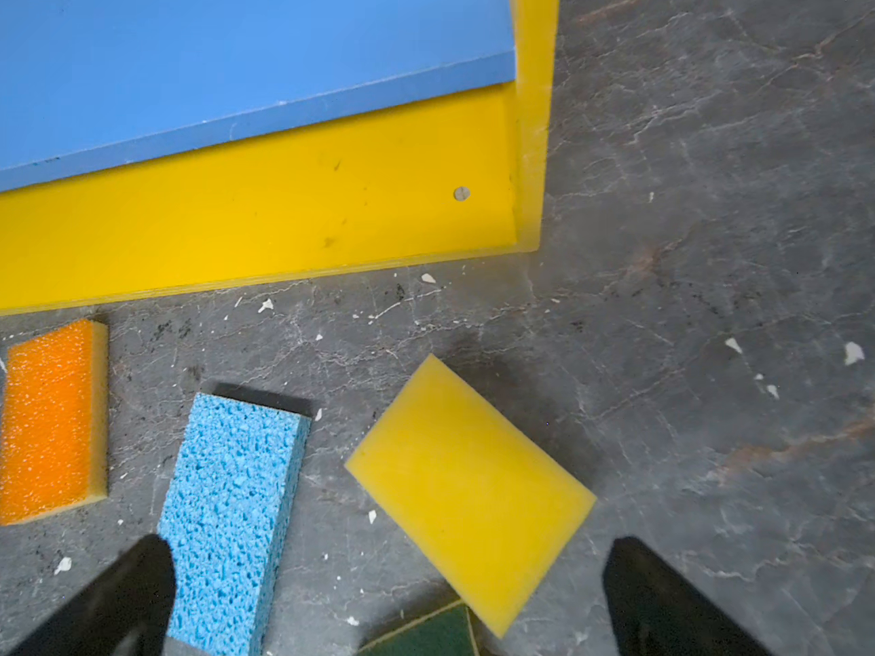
In a photo editor, should I drag the scourer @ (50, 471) left or right to bring it horizontally closer to the light blue sponge @ (222, 525)? -> right
Does the left side of the frame lie nearer to the light blue sponge @ (222, 525) than the right side does? -> yes
If this photo were mirrored left to right, would the scourer end up on the left half? -> no
